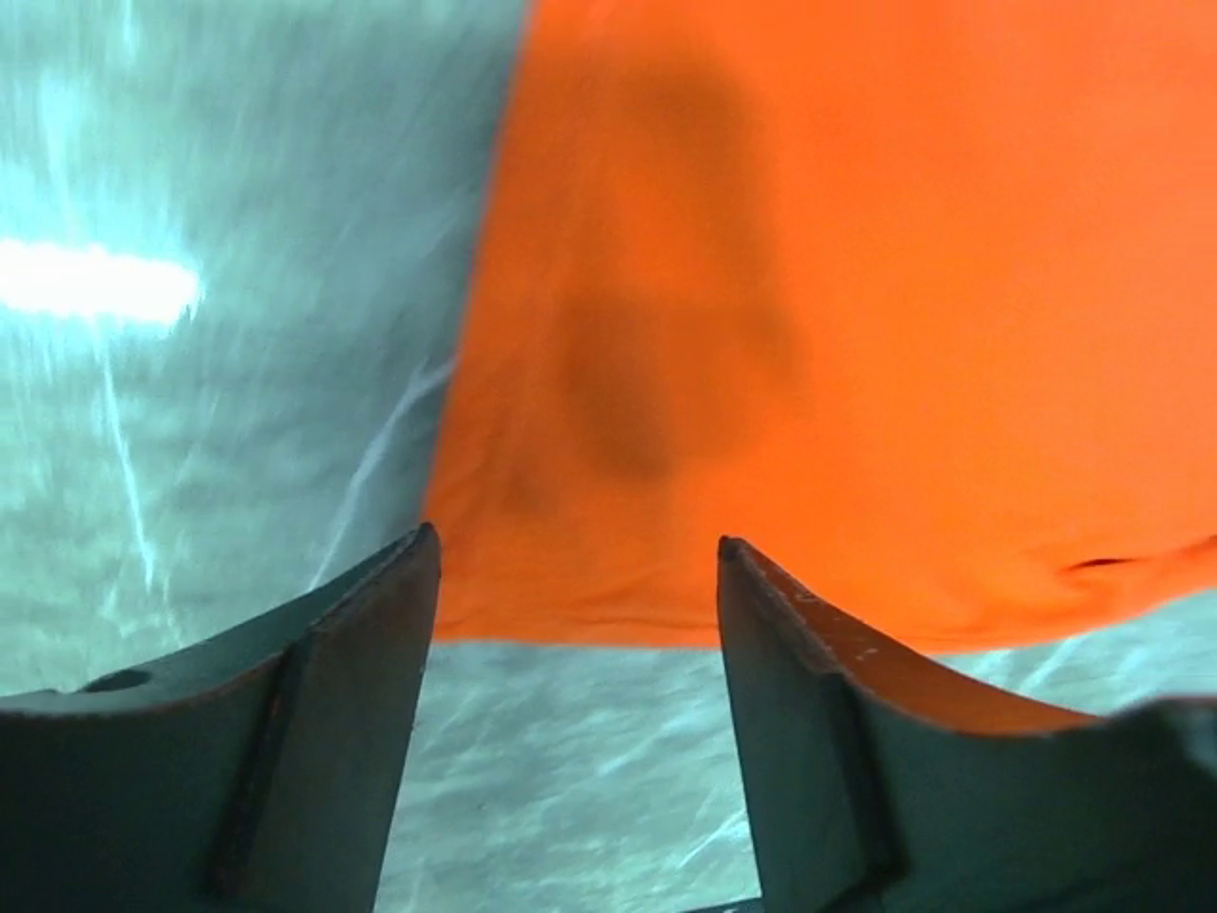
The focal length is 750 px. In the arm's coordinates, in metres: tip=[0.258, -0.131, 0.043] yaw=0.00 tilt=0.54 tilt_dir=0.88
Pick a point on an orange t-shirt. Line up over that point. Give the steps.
Orange t-shirt: at (847, 286)
Spot straight below the gripper: (530, 472)
Error right in the picture ≈ 0.081 m
Error up in the picture ≈ 0.039 m
Picture right, in the arm's axes = (cos(yaw), sin(yaw)) = (cos(0.00), sin(0.00)) = (1.000, 0.000)
Picture up, in the arm's axes = (-sin(yaw), cos(yaw)) = (0.000, 1.000)
Move = error right * picture right + error up * picture up = 0.081 * (1.000, 0.000) + 0.039 * (0.000, 1.000) = (0.081, 0.039) m
Goal = tip + move = (0.258, -0.131) + (0.081, 0.039) = (0.339, -0.092) m
Length of the move = sqrt(0.081^2 + 0.039^2) = 0.090 m
Lined up already (within 0.02 m)? 0.090 >= 0.02, so no
